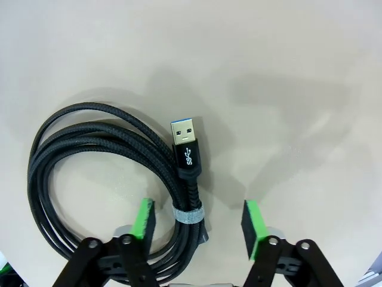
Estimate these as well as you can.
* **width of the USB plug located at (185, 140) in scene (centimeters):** 1.4
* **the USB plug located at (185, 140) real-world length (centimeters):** 3.5
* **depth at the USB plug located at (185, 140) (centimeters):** 11.9
